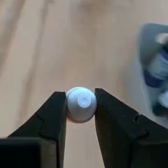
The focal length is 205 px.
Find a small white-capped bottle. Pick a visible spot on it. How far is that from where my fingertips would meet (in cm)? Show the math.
Where the fingertips would meet: at (79, 96), depth ≈ 10.9 cm
Small white-capped bottle: at (81, 103), depth ≈ 8.9 cm
Ahead = object depth − fingertip depth = 8.9 − 10.9 = -2.0 cm
Right of the fingertips ≈ -0.1 cm
Down from the fingertips ≈ 0.0 cm
Distance = √(ahead² + right² + down²) = √((-2.0)² + (-0.1)² + 0.0²) = 2.0 cm
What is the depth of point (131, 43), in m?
0.377
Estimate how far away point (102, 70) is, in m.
0.323
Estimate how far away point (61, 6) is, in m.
0.426
